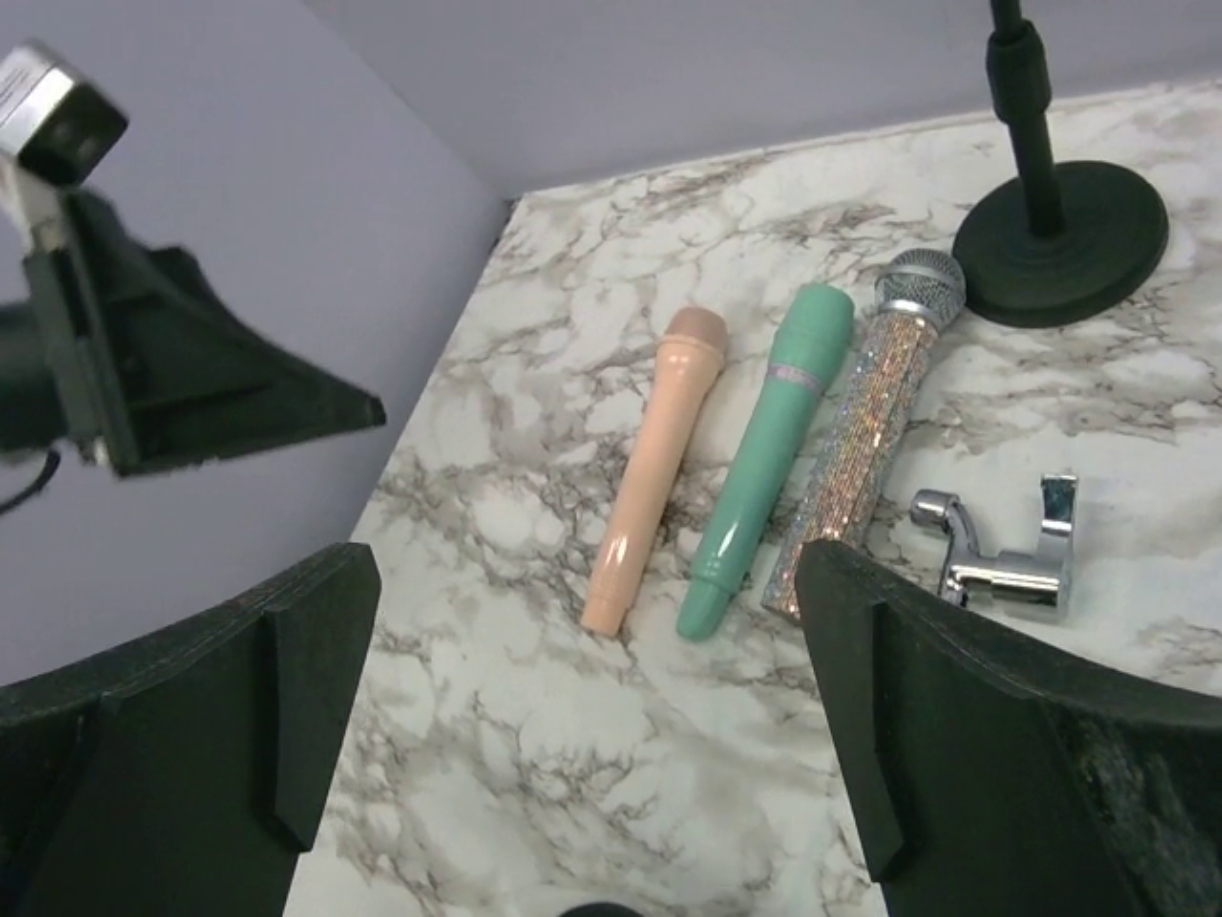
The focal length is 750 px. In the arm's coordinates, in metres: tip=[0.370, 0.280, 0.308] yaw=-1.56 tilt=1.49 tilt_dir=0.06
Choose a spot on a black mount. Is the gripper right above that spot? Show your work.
Black mount: pixel (1058, 247)
Going straight down, the gripper lands at: (955, 794)
Error right in the image ≈ 0.133 m
Error up in the image ≈ 0.266 m
Image right, in the arm's axes = (cos(yaw), sin(yaw)) = (cos(-1.56), sin(-1.56)) = (0.011, -1.000)
Image up, in the arm's axes = (-sin(yaw), cos(yaw)) = (1.000, 0.011)
Move = error right × image right + error up × image up = 0.133 × (0.011, -1.000) + 0.266 × (1.000, 0.011) = (0.267, -0.130) m
New position = tip + move = (0.370, 0.280) + (0.267, -0.130) = (0.637, 0.150) m
Length of the move = √(0.267² + (-0.130)²) = 0.297 m
Lined up (within 0.02 m)? 0.297 ≥ 0.02, so no
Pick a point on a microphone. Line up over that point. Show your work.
Microphone: pixel (923, 287)
Going straight down, the gripper lands at: (955, 794)
Error right in the image ≈ 0.062 m (measured parallel to the ground, though from here the point appears left of the landing spot)
Error up in the image ≈ 0.253 m
Image right, in the arm's axes = (cos(yaw), sin(yaw)) = (cos(-1.56), sin(-1.56)) = (0.011, -1.000)
Image up, in the arm's axes = (-sin(yaw), cos(yaw)) = (1.000, 0.011)
Move = error right × image right + error up × image up = 0.062 × (0.011, -1.000) + 0.253 × (1.000, 0.011) = (0.254, -0.059) m
New position = tip + move = (0.370, 0.280) + (0.254, -0.059) = (0.624, 0.221) m
Length of the move = √(0.254² + (-0.059)²) = 0.261 m
Lined up before the move (within 0.02 m)? 0.261 ≥ 0.02, so no
